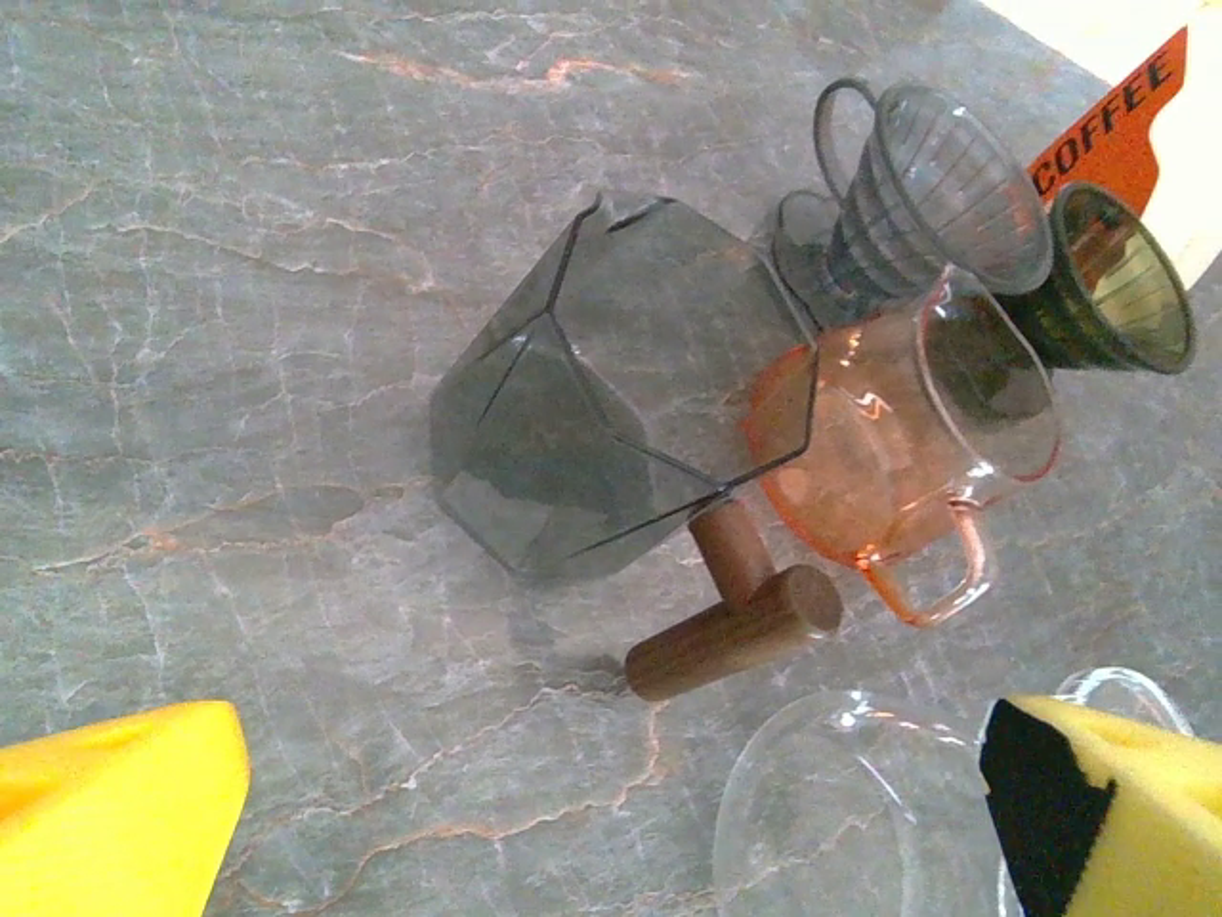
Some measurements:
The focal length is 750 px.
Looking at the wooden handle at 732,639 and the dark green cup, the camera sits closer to the wooden handle.
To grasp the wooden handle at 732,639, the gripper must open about 0.018 m.
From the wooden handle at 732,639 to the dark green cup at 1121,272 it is 0.349 m.
